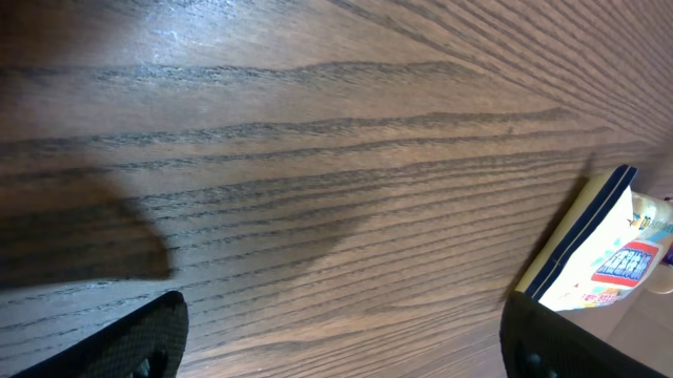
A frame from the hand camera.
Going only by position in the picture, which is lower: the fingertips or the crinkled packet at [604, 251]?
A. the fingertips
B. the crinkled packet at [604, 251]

A

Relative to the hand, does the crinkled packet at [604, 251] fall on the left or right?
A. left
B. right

B

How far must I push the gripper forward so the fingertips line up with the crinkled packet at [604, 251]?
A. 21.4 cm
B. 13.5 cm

B

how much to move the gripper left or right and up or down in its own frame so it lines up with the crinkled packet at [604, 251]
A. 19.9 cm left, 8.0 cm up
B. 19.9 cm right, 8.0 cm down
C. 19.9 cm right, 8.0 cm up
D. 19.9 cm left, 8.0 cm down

B

